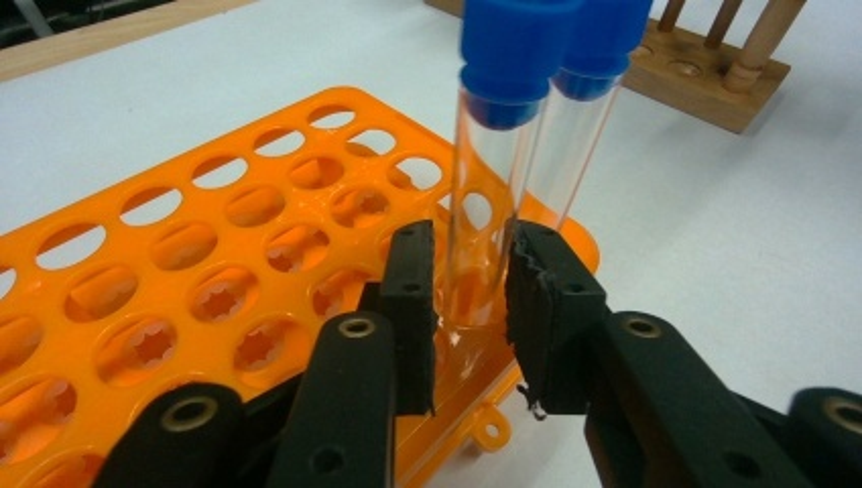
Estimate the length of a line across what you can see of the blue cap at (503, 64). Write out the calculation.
Real size ≈ 1.2 cm
Edge pixels: (466, 64), (560, 64)
Size in pixels = 560 - 466 = 94 px
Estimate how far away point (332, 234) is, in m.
0.126
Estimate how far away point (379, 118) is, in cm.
16.2
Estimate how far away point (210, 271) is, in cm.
11.7
